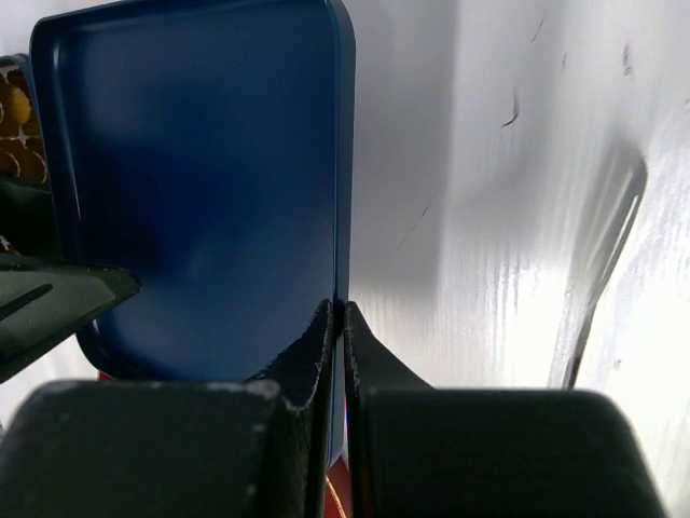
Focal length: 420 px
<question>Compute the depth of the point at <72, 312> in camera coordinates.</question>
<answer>0.192 m.</answer>
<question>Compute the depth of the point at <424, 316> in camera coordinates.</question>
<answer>0.230 m.</answer>
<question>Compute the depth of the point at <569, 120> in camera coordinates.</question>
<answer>0.168 m.</answer>
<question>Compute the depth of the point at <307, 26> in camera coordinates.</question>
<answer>0.151 m.</answer>
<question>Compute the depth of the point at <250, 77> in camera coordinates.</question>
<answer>0.167 m.</answer>
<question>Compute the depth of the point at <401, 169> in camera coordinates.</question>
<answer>0.212 m.</answer>
